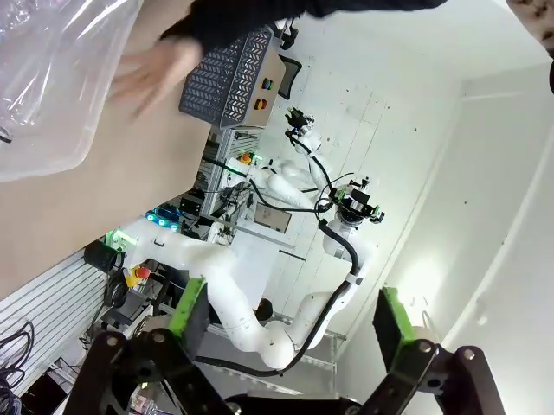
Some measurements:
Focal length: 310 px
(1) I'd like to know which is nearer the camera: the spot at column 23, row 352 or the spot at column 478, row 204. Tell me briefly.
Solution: Should be the spot at column 23, row 352.
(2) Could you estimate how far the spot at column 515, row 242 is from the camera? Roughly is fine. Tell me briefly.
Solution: About 1.9 metres from the camera.
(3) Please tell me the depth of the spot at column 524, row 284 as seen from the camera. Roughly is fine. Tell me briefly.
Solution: Roughly 1.6 metres from the viewpoint.
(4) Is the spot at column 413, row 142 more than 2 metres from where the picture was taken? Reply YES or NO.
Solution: YES
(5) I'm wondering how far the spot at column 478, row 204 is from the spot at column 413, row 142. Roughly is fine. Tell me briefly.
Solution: 1.1 metres or so.
